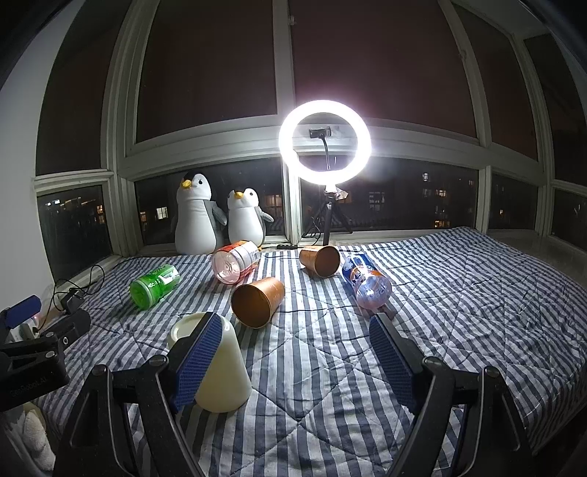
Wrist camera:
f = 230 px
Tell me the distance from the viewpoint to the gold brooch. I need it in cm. no gold brooch in view
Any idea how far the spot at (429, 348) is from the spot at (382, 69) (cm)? approx. 94.1 cm
